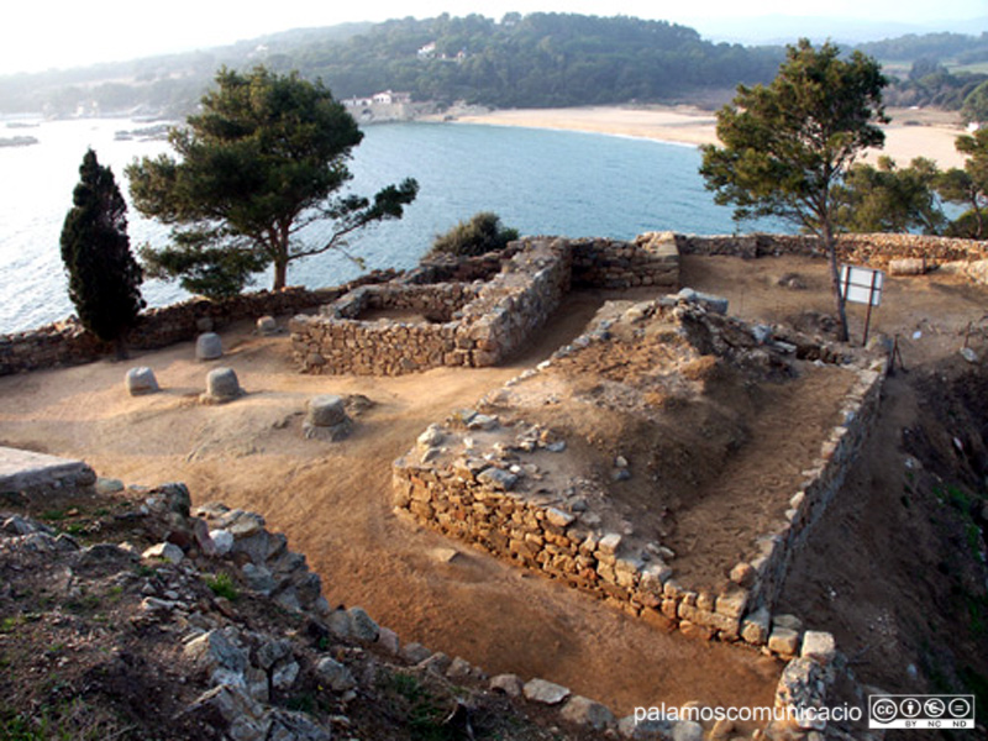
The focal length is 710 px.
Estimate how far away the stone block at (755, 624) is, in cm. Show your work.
Endpoints: (760, 607), (760, 646)
True size ≈ 36.5 cm
Apparent size = 646 - 607 = 39 px
Distance = focal length · true size / apparent size = 710 · 36.5 / 39 = 664.5 cm
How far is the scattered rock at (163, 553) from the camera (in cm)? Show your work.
Endpoints: (143, 552), (183, 559)
True size ≈ 32.5 cm
Apparent size = √((183 - 143)² + (559 - 552)²) = 41 px
Distance = focal length · true size / apparent size = 710 · 32.5 / 41 = 562.8 cm
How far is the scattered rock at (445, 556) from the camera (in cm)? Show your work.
Endpoints: (429, 553), (458, 556)
True size ≈ 33.6 cm
Apparent size = √((458 - 429)² + (556 - 553)²) = 29 px
Distance = focal length · true size / apparent size = 710 · 33.6 / 29 = 822.6 cm
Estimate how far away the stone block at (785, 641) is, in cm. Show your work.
Endpoints: (767, 642), (799, 642)
True size ≈ 29.4 cm
Apparent size = 799 - 767 = 32 px
Distance = focal length · true size / apparent size = 710 · 29.4 / 32 = 652.3 cm
